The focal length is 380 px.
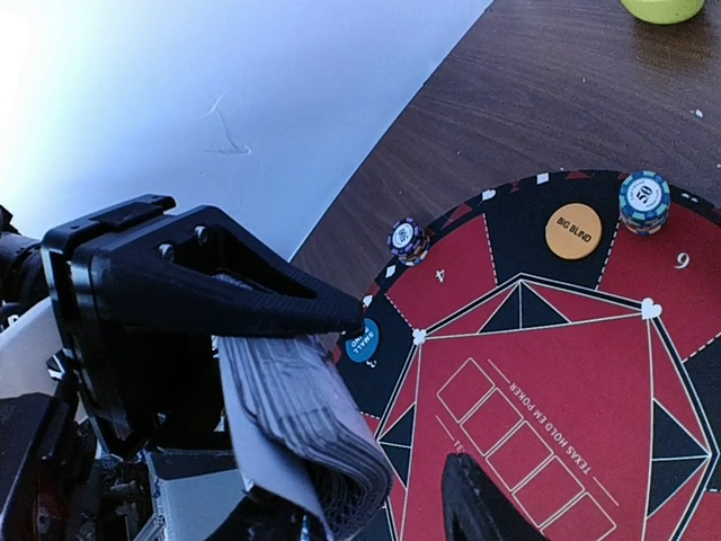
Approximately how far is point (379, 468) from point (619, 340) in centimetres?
22.9

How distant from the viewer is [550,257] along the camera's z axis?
289 mm

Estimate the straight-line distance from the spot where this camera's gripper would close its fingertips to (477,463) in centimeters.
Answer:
22.1

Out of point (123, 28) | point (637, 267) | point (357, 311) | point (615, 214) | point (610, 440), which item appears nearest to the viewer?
point (357, 311)

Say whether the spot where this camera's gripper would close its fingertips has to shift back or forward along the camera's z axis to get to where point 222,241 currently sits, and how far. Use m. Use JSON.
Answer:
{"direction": "forward", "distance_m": 0.043}

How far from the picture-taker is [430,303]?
1.183 ft

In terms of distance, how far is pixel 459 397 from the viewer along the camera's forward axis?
0.998 ft

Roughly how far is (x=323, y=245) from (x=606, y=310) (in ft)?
1.24

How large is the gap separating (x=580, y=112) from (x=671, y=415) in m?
0.28

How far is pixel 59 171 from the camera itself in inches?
16.54

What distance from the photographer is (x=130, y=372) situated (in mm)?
111

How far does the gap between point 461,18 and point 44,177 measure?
0.69 meters

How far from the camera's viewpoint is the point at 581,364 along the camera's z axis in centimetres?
24.1

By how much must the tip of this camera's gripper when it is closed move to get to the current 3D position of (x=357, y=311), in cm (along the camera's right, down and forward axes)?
(-0.4, -4.1, 2.8)

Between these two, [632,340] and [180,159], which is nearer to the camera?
[632,340]

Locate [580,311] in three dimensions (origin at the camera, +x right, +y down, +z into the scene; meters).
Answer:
(0.161, 0.033, 0.255)

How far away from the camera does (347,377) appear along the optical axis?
1.328 feet

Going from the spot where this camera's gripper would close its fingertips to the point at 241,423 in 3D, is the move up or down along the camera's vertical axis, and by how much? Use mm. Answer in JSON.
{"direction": "up", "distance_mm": 19}

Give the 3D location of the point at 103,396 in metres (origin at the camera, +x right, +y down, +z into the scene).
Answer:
(-0.092, 0.045, 0.107)

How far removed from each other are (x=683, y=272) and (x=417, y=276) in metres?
0.25

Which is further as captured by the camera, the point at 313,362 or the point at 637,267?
the point at 637,267

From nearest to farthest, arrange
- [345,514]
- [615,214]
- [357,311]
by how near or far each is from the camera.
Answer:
1. [345,514]
2. [357,311]
3. [615,214]

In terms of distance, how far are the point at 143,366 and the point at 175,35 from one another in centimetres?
46.7

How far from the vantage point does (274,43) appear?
17.87 inches

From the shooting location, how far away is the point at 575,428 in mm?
227

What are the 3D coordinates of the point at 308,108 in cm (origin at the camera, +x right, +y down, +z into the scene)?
(-8.6, -23.4, 53.0)

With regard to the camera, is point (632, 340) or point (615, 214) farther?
point (615, 214)
